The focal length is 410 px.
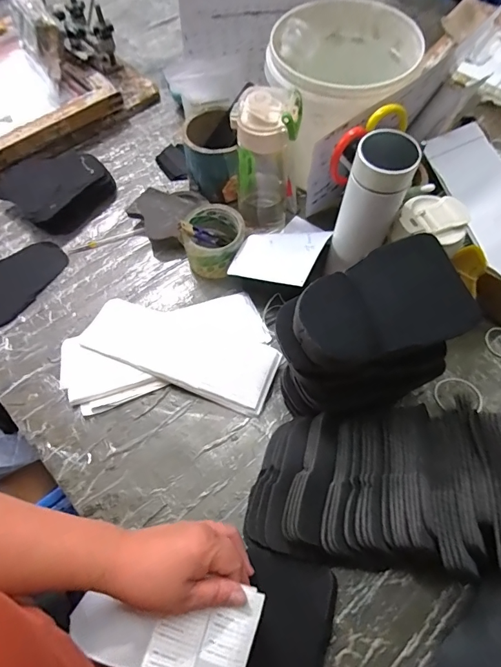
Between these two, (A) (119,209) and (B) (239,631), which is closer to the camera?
(B) (239,631)

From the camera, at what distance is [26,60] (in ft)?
2.570

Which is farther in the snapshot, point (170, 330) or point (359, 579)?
point (170, 330)

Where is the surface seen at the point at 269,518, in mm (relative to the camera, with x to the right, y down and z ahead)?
(20, 197, 435)

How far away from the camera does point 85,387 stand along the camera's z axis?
528 millimetres

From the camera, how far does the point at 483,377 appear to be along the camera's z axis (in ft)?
1.769

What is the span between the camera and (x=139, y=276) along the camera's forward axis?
2.048 feet

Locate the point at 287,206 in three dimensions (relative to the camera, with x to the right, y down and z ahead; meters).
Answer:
(0.059, -0.201, 0.645)

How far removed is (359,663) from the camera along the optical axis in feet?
1.329

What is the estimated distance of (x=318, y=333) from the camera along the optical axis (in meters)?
0.358

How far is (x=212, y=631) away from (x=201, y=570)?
0.193 feet

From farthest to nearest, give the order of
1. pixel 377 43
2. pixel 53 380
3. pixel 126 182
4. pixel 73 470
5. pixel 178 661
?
pixel 126 182 → pixel 377 43 → pixel 53 380 → pixel 73 470 → pixel 178 661

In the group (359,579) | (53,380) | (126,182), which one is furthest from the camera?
(126,182)

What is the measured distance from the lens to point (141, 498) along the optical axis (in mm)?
476

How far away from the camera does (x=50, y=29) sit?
2.223 feet

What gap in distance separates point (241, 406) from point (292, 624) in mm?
233

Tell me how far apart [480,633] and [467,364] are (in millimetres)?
300

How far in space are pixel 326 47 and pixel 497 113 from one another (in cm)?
37.0

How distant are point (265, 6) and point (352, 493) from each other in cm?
68.5

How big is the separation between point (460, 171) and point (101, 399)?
0.574m

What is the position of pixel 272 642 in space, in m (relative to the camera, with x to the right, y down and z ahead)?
(0.022, 0.301, 0.398)

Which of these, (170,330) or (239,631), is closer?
(239,631)

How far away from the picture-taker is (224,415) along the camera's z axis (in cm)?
52.4
